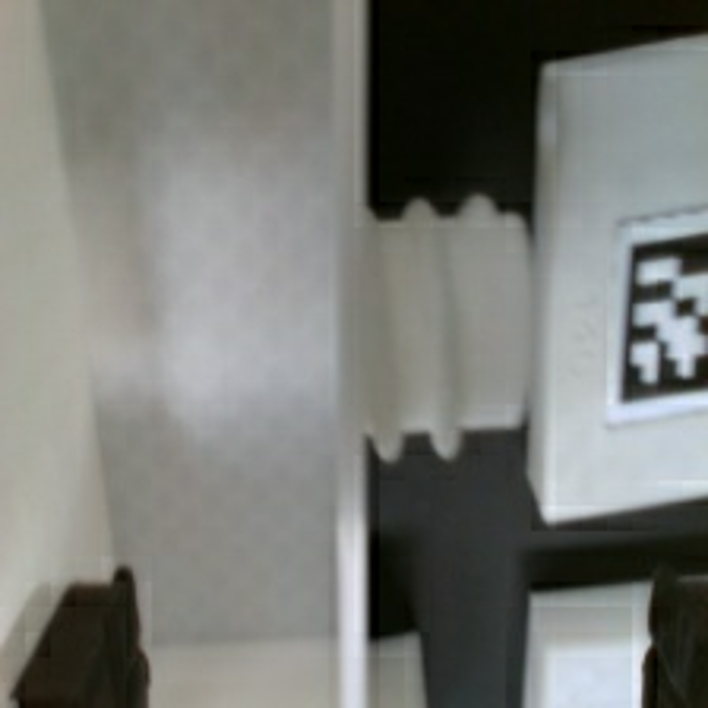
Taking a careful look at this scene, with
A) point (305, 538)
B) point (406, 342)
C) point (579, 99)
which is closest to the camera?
point (406, 342)

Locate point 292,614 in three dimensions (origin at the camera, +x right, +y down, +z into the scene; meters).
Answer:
(-0.017, 0.039, 0.130)

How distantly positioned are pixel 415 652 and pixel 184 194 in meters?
0.084

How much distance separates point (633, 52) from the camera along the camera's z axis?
0.316ft

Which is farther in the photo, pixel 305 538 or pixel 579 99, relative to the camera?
pixel 305 538

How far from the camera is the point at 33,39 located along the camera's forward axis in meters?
0.094

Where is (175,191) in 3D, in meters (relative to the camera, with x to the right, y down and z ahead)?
(-0.039, -0.019, 0.107)

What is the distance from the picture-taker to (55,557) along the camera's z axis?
102 mm

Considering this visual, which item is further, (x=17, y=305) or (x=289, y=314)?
(x=289, y=314)

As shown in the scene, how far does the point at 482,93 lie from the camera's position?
10.4 centimetres

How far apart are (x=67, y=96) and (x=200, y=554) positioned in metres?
0.066

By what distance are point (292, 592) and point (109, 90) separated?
0.256ft

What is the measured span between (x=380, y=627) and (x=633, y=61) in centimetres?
9.3

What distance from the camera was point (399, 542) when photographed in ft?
0.416

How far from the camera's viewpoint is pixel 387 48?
102mm

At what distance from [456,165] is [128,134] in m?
0.069

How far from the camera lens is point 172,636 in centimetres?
13.0

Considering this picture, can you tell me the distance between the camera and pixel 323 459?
121 millimetres

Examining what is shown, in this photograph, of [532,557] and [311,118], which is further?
[532,557]

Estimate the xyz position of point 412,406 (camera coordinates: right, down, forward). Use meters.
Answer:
(0.008, 0.005, 0.075)

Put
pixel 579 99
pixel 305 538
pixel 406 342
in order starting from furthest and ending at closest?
1. pixel 305 538
2. pixel 579 99
3. pixel 406 342

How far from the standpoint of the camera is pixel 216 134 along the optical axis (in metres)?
0.104

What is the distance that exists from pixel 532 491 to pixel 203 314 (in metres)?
0.083
